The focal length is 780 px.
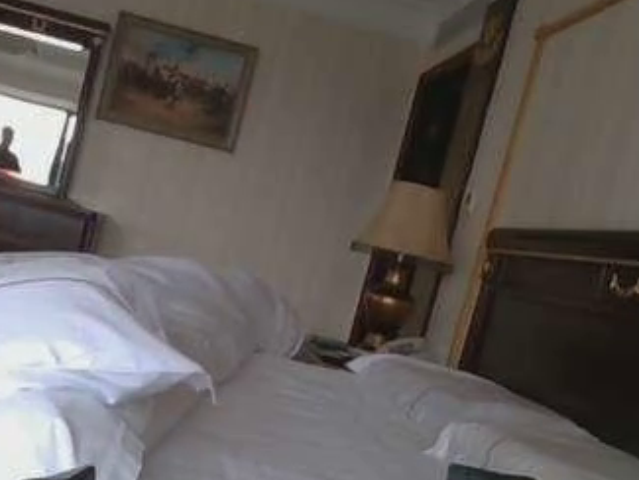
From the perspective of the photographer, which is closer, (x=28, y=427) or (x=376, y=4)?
(x=28, y=427)

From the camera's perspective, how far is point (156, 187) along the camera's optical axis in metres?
4.351

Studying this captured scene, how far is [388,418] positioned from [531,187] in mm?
1199

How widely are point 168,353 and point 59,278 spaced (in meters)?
0.198

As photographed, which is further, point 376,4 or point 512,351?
point 376,4

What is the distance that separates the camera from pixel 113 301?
3.180 feet

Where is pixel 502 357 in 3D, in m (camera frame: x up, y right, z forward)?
(-0.389, 0.595, 2.606)

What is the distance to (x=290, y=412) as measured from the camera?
5.771ft

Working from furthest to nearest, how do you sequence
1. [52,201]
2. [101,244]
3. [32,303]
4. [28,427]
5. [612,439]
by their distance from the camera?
[101,244]
[52,201]
[612,439]
[32,303]
[28,427]

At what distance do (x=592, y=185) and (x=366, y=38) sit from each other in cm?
239.2

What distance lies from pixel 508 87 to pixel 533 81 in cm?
23.1

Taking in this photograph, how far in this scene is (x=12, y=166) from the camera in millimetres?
4155

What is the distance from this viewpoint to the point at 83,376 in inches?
34.04

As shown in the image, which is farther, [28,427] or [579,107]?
[579,107]

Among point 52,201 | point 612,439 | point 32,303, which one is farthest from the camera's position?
point 52,201

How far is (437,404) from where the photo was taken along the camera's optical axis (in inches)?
79.47

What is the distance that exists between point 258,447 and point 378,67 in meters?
3.529

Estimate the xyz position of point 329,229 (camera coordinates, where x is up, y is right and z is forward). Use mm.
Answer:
(56, 48, 4550)

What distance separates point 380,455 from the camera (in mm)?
1562

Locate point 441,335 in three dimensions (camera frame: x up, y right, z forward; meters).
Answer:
(-0.399, 0.496, 3.258)

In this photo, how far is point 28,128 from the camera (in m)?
4.166

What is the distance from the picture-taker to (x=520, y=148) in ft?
9.973

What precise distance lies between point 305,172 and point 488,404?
8.910 ft
